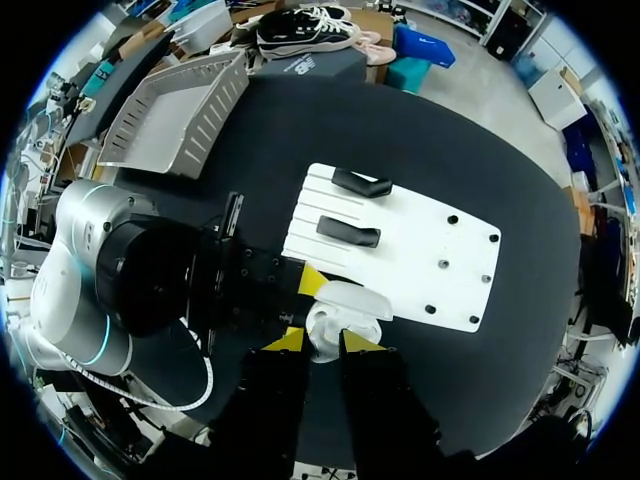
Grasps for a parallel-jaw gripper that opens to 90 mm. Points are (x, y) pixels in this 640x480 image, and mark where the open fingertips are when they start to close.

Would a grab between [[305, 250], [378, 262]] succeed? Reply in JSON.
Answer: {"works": false, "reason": "slips"}

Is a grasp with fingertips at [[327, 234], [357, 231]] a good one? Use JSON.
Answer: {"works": false, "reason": "too_narrow"}

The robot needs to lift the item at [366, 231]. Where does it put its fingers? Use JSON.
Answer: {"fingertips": [[341, 251], [351, 217]]}

